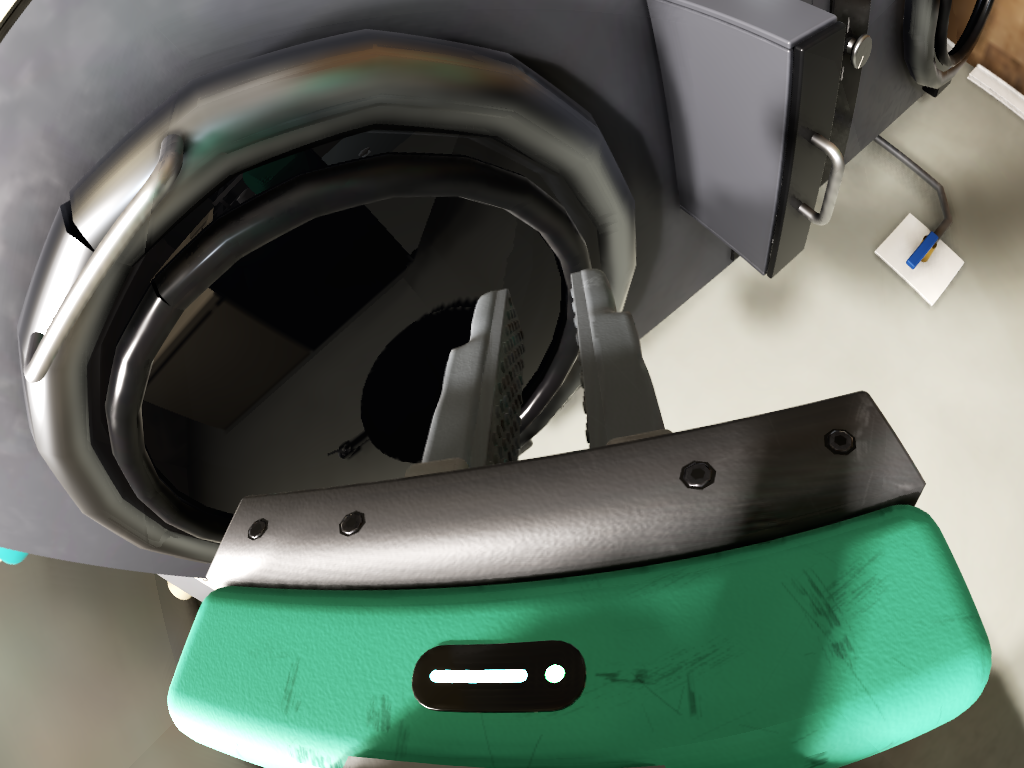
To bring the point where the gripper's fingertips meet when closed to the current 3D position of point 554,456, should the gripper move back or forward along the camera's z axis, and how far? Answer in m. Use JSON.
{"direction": "back", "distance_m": 0.082}

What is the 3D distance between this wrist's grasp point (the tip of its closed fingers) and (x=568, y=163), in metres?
0.17

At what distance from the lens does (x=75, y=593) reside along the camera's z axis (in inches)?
23.88

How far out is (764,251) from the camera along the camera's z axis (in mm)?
383

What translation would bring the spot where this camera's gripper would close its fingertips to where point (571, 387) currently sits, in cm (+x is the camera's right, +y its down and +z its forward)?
(5.3, 2.8, 36.2)

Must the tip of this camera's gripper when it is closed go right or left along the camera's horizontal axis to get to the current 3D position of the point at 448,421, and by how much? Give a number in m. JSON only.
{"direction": "left", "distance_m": 0.025}

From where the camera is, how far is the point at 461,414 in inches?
4.01

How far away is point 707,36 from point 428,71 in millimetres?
197

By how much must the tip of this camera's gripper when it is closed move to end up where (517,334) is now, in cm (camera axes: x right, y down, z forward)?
(-0.9, 1.0, -0.8)

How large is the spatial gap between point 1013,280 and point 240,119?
3.573 ft

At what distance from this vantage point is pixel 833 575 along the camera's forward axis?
0.131 feet

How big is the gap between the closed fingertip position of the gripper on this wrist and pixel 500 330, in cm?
2.9

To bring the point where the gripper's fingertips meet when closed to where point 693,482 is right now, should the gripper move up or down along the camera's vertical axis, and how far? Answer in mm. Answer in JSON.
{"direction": "down", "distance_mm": 37}

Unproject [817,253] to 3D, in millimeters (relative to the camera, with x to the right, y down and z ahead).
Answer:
(520, -222, 678)

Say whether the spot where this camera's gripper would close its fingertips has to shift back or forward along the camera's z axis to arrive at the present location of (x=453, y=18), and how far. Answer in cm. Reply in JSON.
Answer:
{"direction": "forward", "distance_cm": 6.6}

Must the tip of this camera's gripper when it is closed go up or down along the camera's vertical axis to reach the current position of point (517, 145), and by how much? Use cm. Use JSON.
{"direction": "up", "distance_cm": 11.1}

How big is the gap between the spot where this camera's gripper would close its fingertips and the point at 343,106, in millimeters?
129

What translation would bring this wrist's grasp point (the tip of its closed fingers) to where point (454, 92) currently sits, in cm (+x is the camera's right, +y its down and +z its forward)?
(-3.9, -11.5, 4.8)

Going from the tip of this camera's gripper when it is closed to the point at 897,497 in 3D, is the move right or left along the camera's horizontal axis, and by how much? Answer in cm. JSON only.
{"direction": "right", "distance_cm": 3.6}

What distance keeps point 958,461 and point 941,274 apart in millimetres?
323
